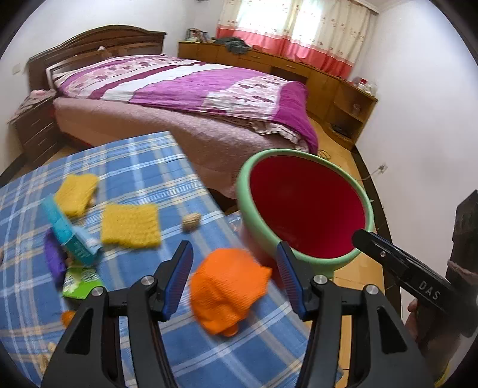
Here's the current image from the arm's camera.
> The small brown nut-like scrap: how wide, in centimetres?
About 2.5cm
> Need the closer of the small brown nut-like scrap and the blue checked desk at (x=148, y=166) to the camera.
The small brown nut-like scrap
> How far apart, point to point, are the small brown nut-like scrap at (x=191, y=222) and the blue checked desk, in centimetres?
About 14.8cm
